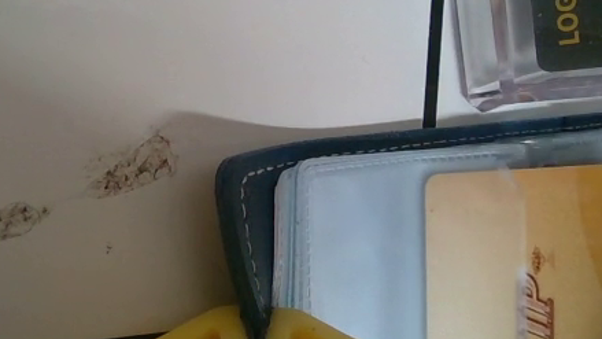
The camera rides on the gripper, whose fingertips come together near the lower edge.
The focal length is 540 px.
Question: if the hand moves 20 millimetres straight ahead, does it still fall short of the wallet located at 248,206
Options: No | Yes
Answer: No

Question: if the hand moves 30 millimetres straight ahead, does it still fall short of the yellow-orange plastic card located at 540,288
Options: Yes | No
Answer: No

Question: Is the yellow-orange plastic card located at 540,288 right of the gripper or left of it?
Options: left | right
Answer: right

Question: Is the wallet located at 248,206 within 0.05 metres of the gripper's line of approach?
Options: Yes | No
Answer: Yes

